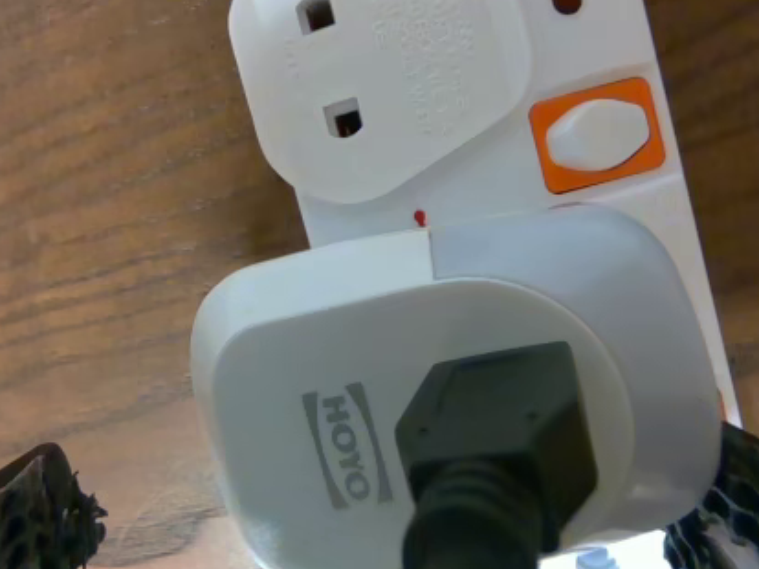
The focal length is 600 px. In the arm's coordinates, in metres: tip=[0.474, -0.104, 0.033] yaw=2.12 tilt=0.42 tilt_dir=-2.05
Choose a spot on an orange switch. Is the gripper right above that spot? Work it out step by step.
Orange switch: pixel (598, 134)
Spot straight below the gripper: (335, 477)
Error right in the picture ≈ 0.041 m
Error up in the picture ≈ 0.055 m
Picture right, in the arm's axes = (cos(yaw), sin(yaw)) = (cos(2.12), sin(2.12)) = (-0.522, 0.853)
Picture up, in the arm's axes = (-sin(yaw), cos(yaw)) = (-0.853, -0.522)
Move = error right × picture right + error up × picture up = 0.041 × (-0.522, 0.853) + 0.055 × (-0.853, -0.522) = (-0.068, 0.006) m
New position = tip + move = (0.474, -0.104) + (-0.068, 0.006) = (0.406, -0.098) m
Distance to move = √((-0.068)² + 0.006²) = 0.068 m
Lined up (within 0.02 m)? 0.068 ≥ 0.02, so no
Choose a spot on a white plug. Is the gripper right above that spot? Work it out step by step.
White plug: pixel (288, 391)
Spot straight below the gripper: (335, 477)
Error right in the picture ≈ -0.003 m
Error up in the picture ≈ 0.018 m
Picture right, in the arm's axes = (cos(yaw), sin(yaw)) = (cos(2.12), sin(2.12)) = (-0.522, 0.853)
Picture up, in the arm's axes = (-sin(yaw), cos(yaw)) = (-0.853, -0.522)
Move = error right × picture right + error up × picture up = -0.003 × (-0.522, 0.853) + 0.018 × (-0.853, -0.522) = (-0.014, -0.012) m
New position = tip + move = (0.474, -0.104) + (-0.014, -0.012) = (0.460, -0.116) m
Distance to move = √((-0.014)² + (-0.012)²) = 0.018 m
Lined up (within 0.02 m)? 0.018 < 0.02, so yes
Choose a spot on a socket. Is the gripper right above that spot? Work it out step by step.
Socket: pixel (618, 43)
Spot straight below the gripper: (335, 477)
Error right in the picture ≈ 0.043 m
Error up in the picture ≈ 0.071 m
Picture right, in the arm's axes = (cos(yaw), sin(yaw)) = (cos(2.12), sin(2.12)) = (-0.522, 0.853)
Picture up, in the arm's axes = (-sin(yaw), cos(yaw)) = (-0.853, -0.522)
Move = error right × picture right + error up × picture up = 0.043 × (-0.522, 0.853) + 0.071 × (-0.853, -0.522) = (-0.083, 0.000) m
New position = tip + move = (0.474, -0.104) + (-0.083, 0.000) = (0.391, -0.104) m
Distance to move = √((-0.083)² + 0.000²) = 0.083 m
Lined up (within 0.02 m)? 0.083 ≥ 0.02, so no
